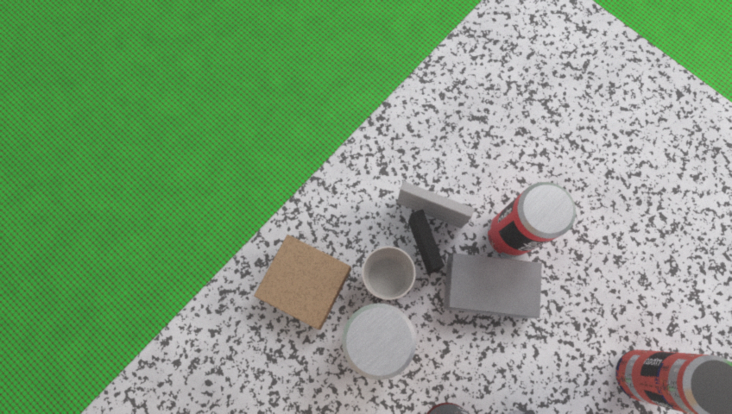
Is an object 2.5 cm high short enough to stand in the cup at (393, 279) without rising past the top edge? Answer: yes
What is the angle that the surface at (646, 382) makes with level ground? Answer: 90°
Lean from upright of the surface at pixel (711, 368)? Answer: 90°
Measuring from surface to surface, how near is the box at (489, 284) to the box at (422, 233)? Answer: 0.8 cm
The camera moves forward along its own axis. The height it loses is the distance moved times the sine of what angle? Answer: 77°
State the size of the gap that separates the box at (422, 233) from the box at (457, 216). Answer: 0.7 cm
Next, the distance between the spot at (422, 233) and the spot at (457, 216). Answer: 4.3 cm
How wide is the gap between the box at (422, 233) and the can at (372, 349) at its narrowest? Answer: 5.8 cm
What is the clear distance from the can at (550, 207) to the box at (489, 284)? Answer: 0.8 cm
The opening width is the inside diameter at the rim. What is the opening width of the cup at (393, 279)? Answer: 5.2 cm
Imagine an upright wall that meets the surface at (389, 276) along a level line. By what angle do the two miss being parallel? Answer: 90°
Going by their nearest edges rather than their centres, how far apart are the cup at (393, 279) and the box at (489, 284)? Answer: 3.9 cm
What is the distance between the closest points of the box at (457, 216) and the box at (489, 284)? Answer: 3.6 cm
